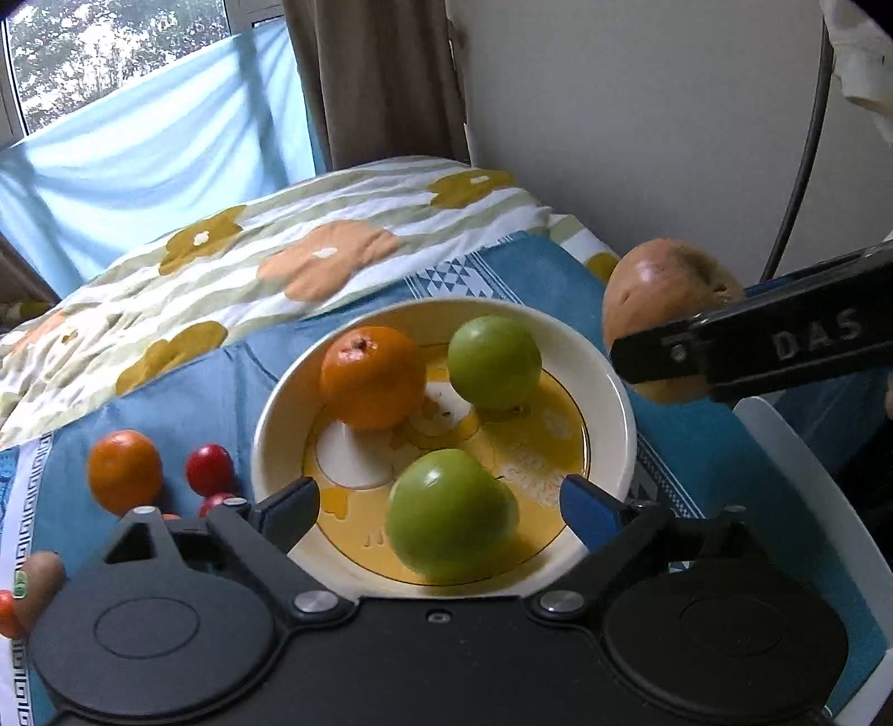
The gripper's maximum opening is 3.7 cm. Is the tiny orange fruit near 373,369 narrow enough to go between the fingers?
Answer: no
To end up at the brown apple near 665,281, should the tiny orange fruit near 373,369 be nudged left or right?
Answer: right
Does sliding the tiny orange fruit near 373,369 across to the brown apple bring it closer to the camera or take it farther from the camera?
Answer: closer
